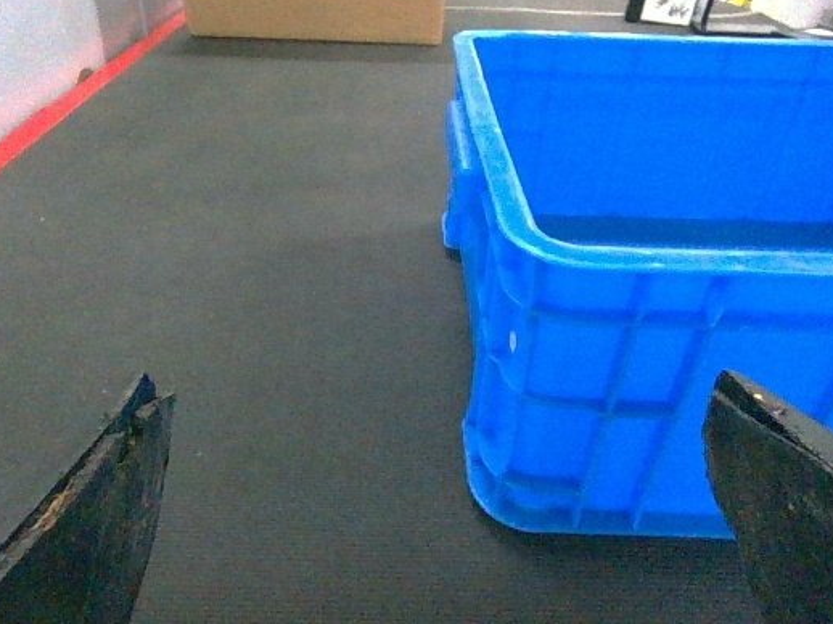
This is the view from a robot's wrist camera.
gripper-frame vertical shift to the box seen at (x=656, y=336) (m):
0.087 down
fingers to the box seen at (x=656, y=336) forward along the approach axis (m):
0.126
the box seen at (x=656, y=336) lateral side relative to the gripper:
right
